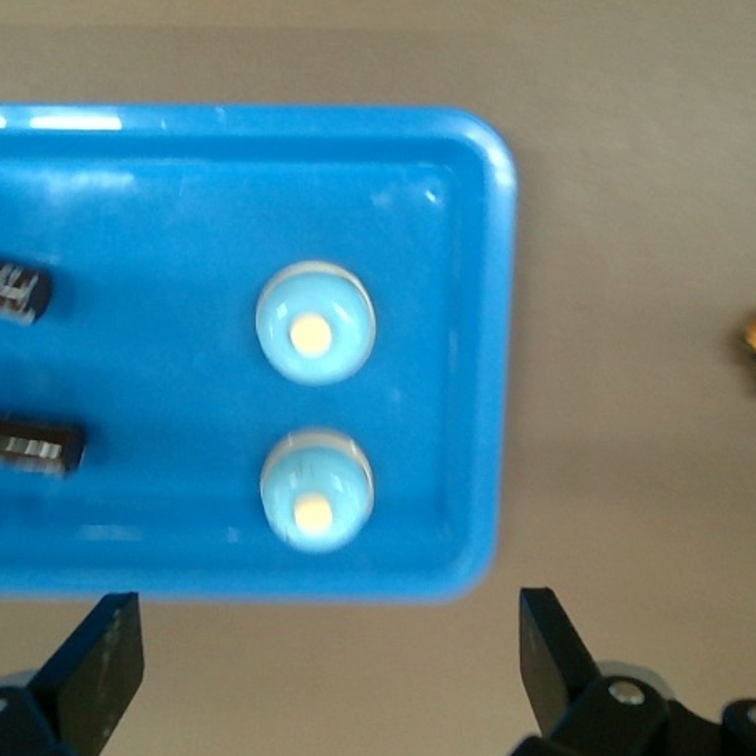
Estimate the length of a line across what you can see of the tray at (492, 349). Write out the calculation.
Actual span ≈ 26.9 cm
Opposite edges: (172, 597), (177, 105)
Span in pixels = √((177 − 172)² + (597 − 105)²) = 492 px
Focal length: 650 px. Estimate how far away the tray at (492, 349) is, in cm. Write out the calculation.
Depth = focal length × actual span / span in pixels = 650 × 26.9 / 492 = 35.5 cm
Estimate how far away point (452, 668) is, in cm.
42.1
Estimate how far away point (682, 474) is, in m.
0.388
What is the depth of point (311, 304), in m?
0.323
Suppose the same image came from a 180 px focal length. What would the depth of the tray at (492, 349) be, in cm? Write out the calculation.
Depth = focal length × actual span / span in pixels = 180 × 26.9 / 492 = 9.8 cm
